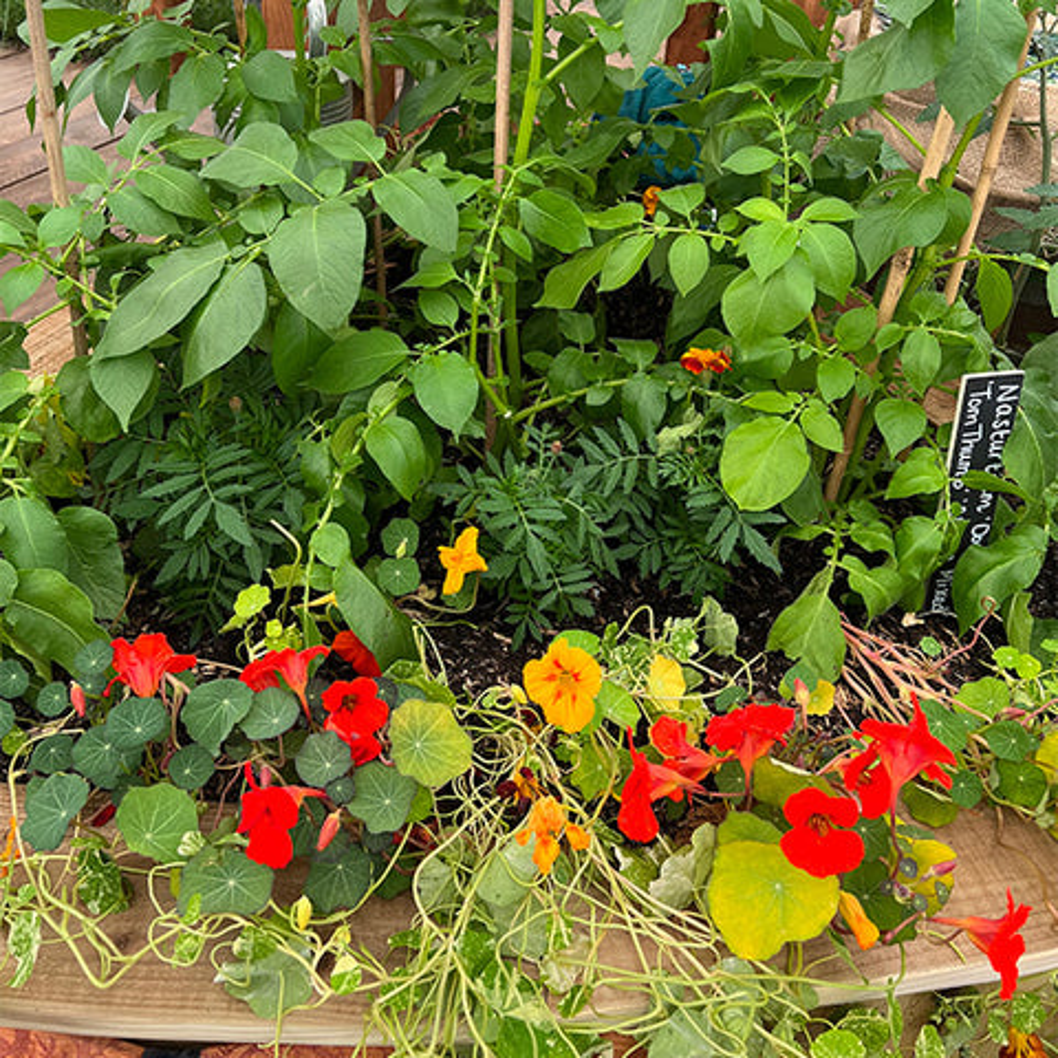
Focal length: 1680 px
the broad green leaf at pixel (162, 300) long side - 3.8 in.
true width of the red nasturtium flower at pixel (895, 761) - 2.0 in.
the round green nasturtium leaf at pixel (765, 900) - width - 2.3 in.
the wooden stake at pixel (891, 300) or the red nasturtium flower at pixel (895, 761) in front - The red nasturtium flower.
